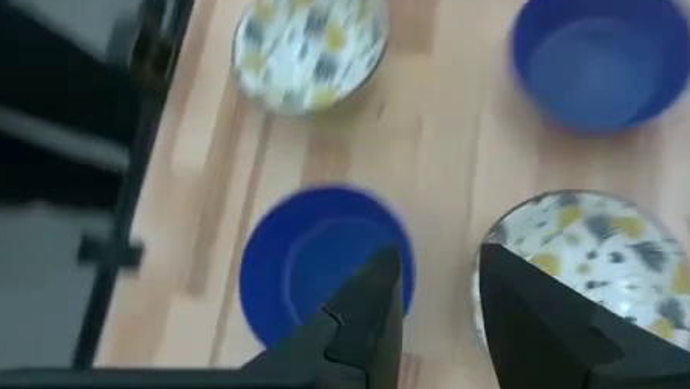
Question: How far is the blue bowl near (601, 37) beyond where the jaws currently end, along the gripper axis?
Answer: 28.3 centimetres forward.

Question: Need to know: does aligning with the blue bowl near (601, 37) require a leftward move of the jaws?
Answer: No

